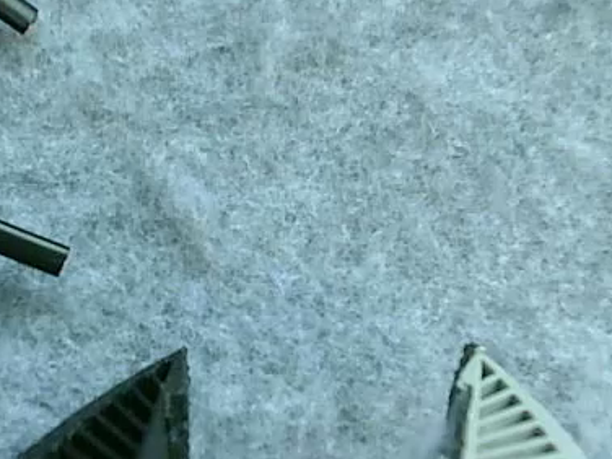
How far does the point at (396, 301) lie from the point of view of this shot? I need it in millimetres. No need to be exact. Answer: ~135 millimetres
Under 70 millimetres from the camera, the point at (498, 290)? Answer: No
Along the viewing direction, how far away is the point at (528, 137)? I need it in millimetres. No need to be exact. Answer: ~142 millimetres
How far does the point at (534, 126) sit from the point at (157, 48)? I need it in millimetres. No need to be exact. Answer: ~70 millimetres
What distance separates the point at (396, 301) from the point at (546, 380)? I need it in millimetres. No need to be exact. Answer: ~31 millimetres
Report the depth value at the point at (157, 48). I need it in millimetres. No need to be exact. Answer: ~130 millimetres
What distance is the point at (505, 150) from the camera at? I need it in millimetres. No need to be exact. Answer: ~141 millimetres
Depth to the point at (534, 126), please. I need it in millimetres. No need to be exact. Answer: ~142 millimetres
